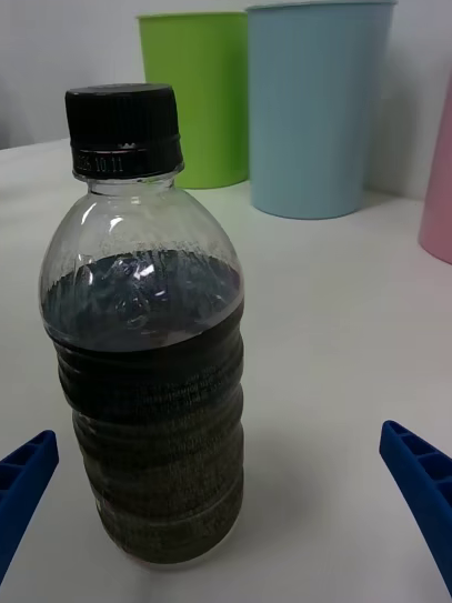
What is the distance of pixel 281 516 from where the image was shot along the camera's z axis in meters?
0.204

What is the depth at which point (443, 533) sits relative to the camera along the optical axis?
0.322 feet

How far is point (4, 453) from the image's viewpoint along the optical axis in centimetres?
23.7

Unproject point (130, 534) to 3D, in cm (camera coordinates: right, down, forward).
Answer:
(-3.9, 9.6, 17.4)

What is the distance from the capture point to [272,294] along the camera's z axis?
15.18 inches

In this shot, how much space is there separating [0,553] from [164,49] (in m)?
0.618

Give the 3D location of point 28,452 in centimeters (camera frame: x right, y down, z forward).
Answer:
(-5.8, 4.5, 12.6)

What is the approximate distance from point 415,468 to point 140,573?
13.1 cm

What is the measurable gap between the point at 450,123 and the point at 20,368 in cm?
41.6

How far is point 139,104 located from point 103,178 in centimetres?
2.1

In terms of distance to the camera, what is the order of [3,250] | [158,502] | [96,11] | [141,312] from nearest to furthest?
[141,312] → [158,502] → [3,250] → [96,11]

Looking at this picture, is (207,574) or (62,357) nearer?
(62,357)

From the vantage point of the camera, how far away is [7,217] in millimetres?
575

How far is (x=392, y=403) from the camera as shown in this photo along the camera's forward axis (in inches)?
10.55

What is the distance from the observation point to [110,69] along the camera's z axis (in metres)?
0.990

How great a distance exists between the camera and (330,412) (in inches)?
10.36

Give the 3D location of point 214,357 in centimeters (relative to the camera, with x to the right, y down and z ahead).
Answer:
(-0.4, 1.8, 13.8)

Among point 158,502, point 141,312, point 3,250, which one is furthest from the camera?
point 3,250

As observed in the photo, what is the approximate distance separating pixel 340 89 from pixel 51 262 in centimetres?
43.6

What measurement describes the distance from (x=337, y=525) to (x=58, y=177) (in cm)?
71.4

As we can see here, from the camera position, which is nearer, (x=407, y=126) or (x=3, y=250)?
(x=3, y=250)

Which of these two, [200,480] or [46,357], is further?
[46,357]

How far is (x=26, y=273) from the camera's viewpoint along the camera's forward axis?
16.93 inches
